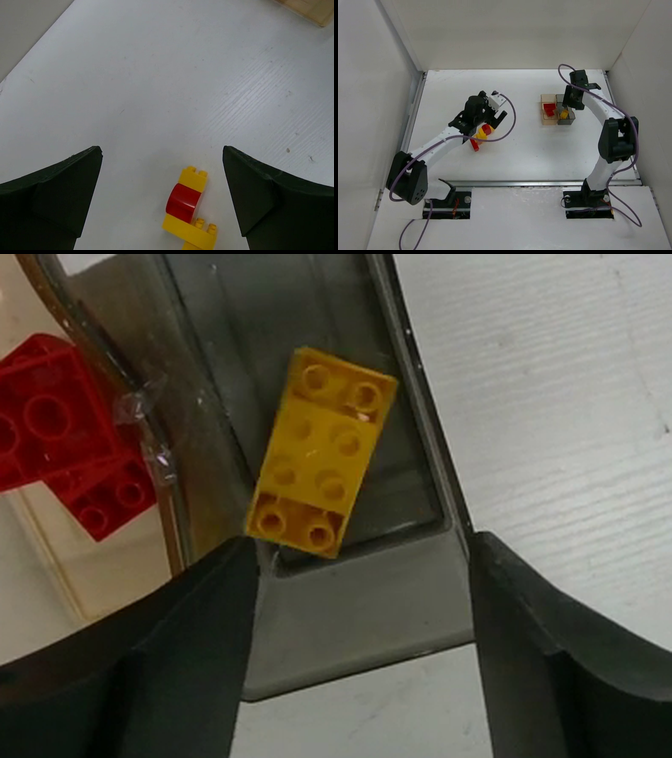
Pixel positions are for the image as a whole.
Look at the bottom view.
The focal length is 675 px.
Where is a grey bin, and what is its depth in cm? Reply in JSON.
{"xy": [367, 619], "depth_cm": 21.1}
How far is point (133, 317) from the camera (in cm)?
19.3
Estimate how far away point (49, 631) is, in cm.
25.7
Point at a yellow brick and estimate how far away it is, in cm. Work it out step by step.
Position in the image: (324, 452)
Edges: (283, 545), (348, 363)
Size in pixels = √((348 - 283)² + (545 - 363)²) = 193 px
True size ≈ 6.0 cm
Distance = focal length × true size / size in pixels = 675 × 6.0 / 193 = 21.0 cm
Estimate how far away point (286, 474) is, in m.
0.206
